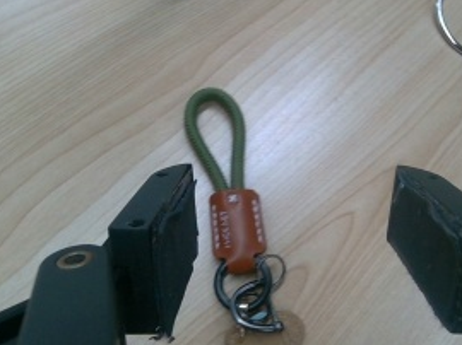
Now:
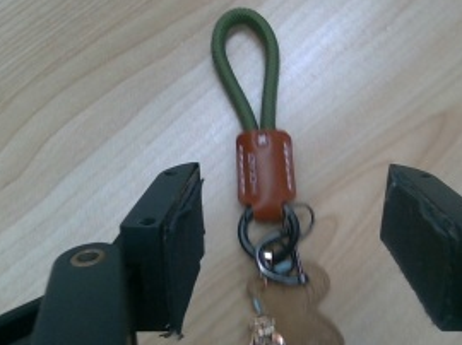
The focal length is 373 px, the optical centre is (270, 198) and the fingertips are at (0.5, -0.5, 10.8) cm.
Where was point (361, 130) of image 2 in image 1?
[323, 186]
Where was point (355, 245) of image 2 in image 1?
[325, 292]
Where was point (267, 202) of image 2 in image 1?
[240, 255]
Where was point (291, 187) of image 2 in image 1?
[262, 239]
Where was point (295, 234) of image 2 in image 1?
[268, 285]
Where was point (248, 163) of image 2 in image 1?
[221, 220]
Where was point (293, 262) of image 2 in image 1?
[268, 311]
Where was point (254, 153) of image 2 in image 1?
[226, 210]
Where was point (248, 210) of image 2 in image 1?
[223, 264]
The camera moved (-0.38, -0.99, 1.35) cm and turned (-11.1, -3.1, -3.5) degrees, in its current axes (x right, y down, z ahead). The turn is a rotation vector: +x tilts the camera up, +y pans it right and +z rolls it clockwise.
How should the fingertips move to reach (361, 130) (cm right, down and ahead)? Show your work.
In image 1: (323, 186)
Lens distortion: small
Corrected for the turn = (323, 186) rotated by (11.1, 3.1, 3.5) degrees = (348, 116)
Parallax in y = 116 − 130 = -14 px
Pixels from centre = 116 − 198 = -82 px
Depth = (focal length × move down − pixels from centre × move ahead) ÷ parallax = (373 × (-0.99) − (-82) × 1.35) ÷ (-14) = (-369.27 − (-110.7)) ÷ (-14) = -258.57 ÷ (-14) = 18.5 cm
Right of the camera = (x − centre x) × depth ÷ focal length = (361 − 270) × 18.5 ÷ 373 = 4.5 cm
Down from the camera = (y − centre y) × depth ÷ focal length = (130 − 198) × 18.5 ÷ 373 = -3.4 cm
Offset = (right, down, depth) − fingertips = (4.5, -3.4, 18.5) − (0.5, -0.5, 10.8) = (4.0, -2.9, 7.7) cm
Between the fingers? no
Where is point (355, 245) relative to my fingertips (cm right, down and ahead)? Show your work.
In image 1: (325, 292)
Lens distortion: small
Corrected for the turn = (325, 292) rotated by (11.1, 3.1, 3.5) degrees = (340, 222)
Parallax in y = 222 − 245 = -23 px
Pixels from centre = 222 − 198 = 24 px
Depth = (focal length × move down − pixels from centre × move ahead) ÷ parallax = (373 × (-0.99) − 24 × 1.35) ÷ (-23) = (-369.27 − 32.4) ÷ (-23) = -401.67 ÷ (-23) = 17.5 cm
Right of the camera = (x − centre x) × depth ÷ focal length = (355 − 270) × 17.5 ÷ 373 = 4.0 cm
Down from the camera = (y − centre y) × depth ÷ focal length = (245 − 198) × 17.5 ÷ 373 = 2.2 cm
Offset = (right, down, depth) − fingertips = (4.0, 2.2, 17.5) − (0.5, -0.5, 10.8) = (3.5, 2.7, 6.7) cm
Between the fingers? no
